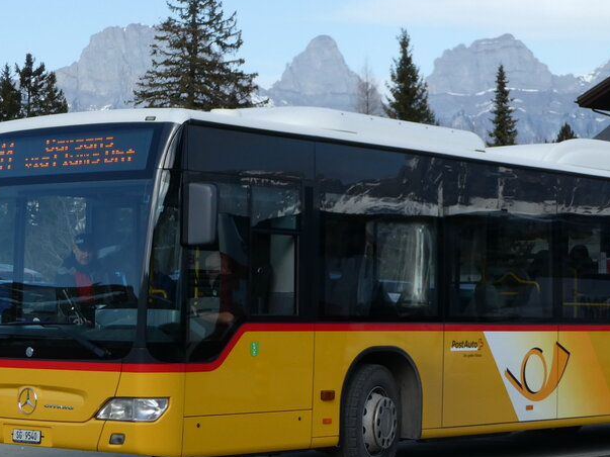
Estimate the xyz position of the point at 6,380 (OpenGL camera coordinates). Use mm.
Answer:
(-2259, -1151, -11696)

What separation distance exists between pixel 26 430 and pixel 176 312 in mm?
1574

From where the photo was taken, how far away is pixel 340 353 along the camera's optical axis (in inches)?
488

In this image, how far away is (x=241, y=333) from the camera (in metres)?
11.5

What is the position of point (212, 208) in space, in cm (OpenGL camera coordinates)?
(-66, 14, -1091)

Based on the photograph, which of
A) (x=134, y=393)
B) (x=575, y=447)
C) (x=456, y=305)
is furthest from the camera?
(x=575, y=447)

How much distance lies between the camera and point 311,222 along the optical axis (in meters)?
12.3

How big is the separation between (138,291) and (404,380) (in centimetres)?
307

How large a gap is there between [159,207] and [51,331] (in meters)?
1.28

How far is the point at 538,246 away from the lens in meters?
14.8

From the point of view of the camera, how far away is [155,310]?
36.1 feet

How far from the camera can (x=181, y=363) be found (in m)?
11.0

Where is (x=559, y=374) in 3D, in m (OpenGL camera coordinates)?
(2.51, -1.44, -15.01)

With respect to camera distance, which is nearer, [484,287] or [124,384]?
[124,384]

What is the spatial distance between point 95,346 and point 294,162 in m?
2.23

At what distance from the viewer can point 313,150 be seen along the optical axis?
12419 millimetres

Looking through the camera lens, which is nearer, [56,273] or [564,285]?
[56,273]

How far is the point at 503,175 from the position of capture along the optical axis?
1452 centimetres

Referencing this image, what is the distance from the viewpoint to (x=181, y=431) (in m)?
11.0

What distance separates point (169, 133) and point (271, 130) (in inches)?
43.1

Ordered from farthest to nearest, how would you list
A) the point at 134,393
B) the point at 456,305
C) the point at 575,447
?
the point at 575,447
the point at 456,305
the point at 134,393

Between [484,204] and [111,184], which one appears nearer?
[111,184]

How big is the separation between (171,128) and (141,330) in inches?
58.8
